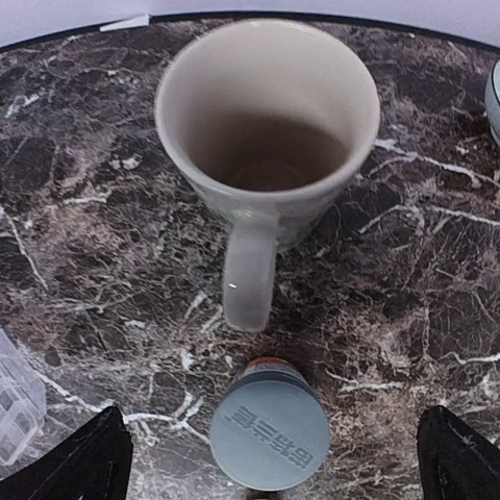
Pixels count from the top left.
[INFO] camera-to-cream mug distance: 193 millimetres
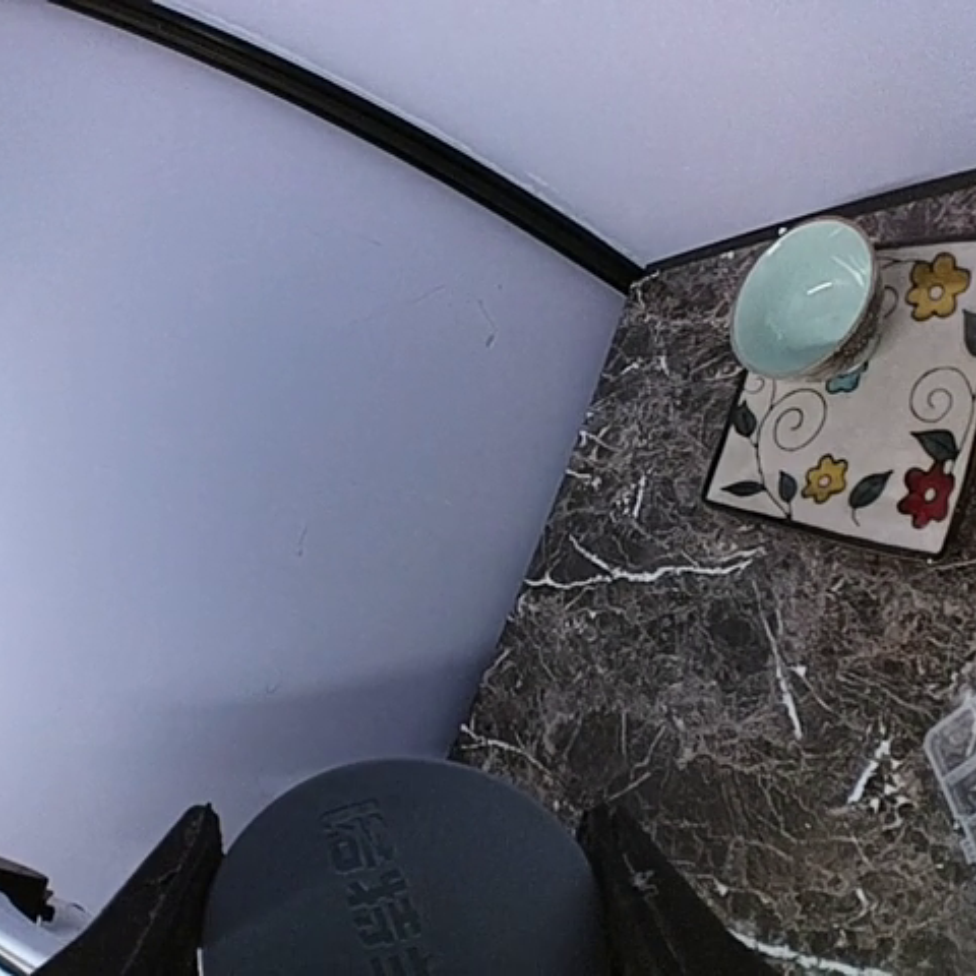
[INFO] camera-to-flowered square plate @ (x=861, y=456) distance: 366 millimetres
